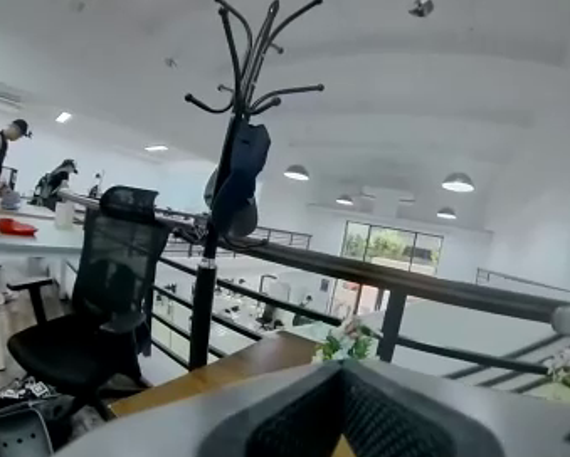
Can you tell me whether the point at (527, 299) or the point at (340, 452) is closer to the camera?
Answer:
The point at (340, 452)
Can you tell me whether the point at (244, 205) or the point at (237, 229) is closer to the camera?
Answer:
The point at (244, 205)
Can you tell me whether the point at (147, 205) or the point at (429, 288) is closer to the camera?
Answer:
The point at (429, 288)
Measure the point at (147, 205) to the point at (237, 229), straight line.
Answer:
78.6 centimetres
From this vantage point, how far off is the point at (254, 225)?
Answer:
73.6 centimetres
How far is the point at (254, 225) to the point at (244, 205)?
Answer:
15.6 centimetres
